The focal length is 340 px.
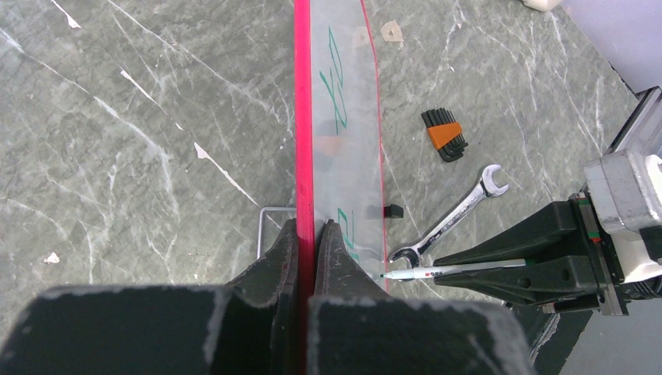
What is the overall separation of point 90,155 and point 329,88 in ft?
1.02

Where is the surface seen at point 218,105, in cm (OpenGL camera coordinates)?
(-13.1, 9.8, -39.3)

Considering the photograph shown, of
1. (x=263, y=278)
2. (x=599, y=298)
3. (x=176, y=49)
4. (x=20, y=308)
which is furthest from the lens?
(x=176, y=49)

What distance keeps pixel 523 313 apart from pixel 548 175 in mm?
211

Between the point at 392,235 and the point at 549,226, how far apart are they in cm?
21.6

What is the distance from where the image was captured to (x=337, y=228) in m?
0.13

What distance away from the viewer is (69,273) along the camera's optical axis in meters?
0.33

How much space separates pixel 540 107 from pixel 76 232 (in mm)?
643

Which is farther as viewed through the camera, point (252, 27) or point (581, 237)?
point (252, 27)

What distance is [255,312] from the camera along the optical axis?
4.2 centimetres

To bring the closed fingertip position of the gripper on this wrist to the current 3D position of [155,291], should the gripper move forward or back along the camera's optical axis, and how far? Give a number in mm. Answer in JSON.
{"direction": "back", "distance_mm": 116}

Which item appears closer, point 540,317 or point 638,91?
point 540,317

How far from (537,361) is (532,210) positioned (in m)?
0.21

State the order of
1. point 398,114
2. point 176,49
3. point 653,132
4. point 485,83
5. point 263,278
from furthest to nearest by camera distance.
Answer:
point 653,132 > point 485,83 > point 398,114 > point 176,49 > point 263,278

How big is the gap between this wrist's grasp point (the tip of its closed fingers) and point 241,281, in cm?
7.0

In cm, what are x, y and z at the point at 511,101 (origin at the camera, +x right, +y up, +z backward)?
(27.8, 13.5, -51.2)

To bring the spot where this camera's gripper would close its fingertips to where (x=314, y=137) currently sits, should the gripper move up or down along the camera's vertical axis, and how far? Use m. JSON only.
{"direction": "up", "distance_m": 0.038}

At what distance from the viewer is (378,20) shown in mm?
467

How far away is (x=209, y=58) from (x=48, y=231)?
0.25 metres

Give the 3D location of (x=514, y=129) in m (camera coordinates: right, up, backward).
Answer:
(0.278, 0.091, -0.506)

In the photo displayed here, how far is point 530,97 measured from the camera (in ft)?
1.72

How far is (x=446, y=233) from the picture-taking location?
0.45m

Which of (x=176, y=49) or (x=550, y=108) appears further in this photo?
(x=550, y=108)

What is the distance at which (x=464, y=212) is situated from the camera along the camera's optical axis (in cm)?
46.1

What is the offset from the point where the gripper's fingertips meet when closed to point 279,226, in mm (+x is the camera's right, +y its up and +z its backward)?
(-52, -26, -245)

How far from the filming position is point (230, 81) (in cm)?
40.1

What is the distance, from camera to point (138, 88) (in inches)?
14.65
